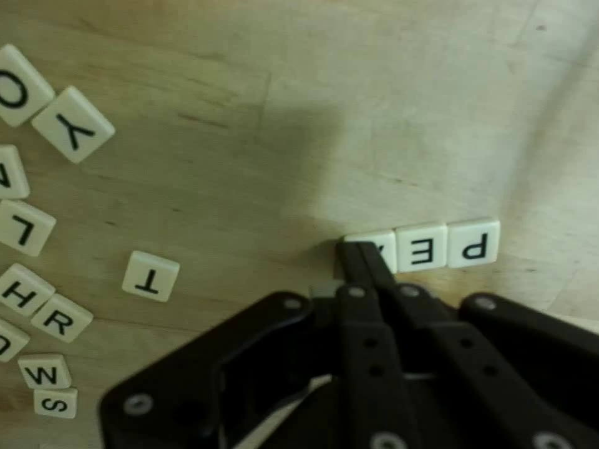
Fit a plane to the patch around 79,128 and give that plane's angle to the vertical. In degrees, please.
88 deg.
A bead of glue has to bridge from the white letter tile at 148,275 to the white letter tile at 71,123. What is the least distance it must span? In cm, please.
4.0 cm.
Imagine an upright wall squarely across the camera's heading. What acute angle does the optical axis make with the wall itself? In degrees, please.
32 deg.
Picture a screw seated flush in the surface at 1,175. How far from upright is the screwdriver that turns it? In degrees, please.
1 deg.
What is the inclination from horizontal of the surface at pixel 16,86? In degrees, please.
2 deg.
